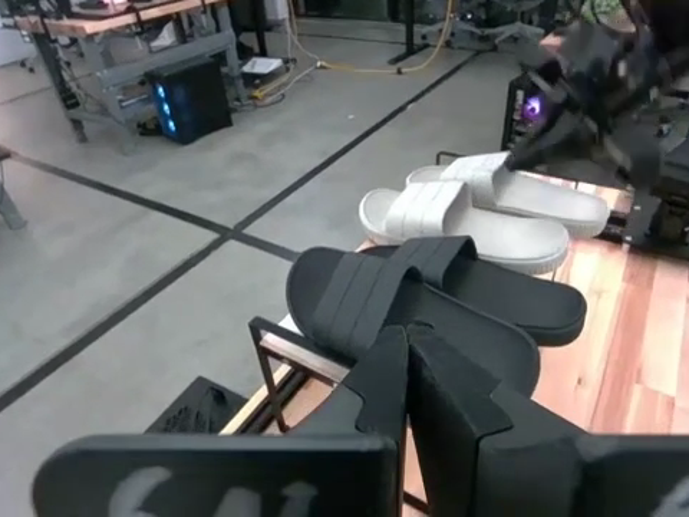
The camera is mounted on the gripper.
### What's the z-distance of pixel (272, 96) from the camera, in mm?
4086

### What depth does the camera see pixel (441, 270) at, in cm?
42.6

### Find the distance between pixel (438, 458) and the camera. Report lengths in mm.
77

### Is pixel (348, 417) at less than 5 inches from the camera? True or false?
true

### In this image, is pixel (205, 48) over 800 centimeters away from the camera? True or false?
false

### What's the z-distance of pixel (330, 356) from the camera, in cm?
41.0

